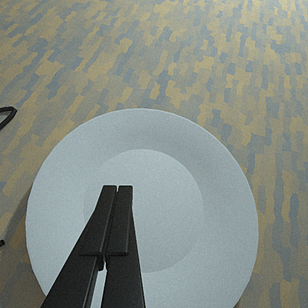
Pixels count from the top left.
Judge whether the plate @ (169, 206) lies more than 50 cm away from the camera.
no
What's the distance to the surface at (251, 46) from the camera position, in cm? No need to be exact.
41 cm
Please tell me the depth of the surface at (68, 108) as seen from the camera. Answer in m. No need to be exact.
0.28 m
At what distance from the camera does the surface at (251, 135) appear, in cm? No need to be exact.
31 cm
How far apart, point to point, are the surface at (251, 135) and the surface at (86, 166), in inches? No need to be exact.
10 in
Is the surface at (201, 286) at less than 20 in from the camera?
yes
